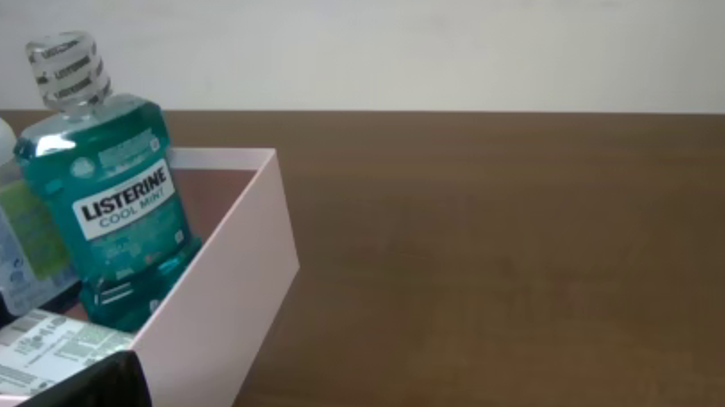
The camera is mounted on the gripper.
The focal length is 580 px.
how far in front of the tool tip is the mouthwash bottle located at 91,152, along the approach
[centimetres] 20.7 centimeters
Q: lateral offset of the mouthwash bottle located at 91,152 from the end effector's fingertips. [centimetres] Left by 17.7 centimeters
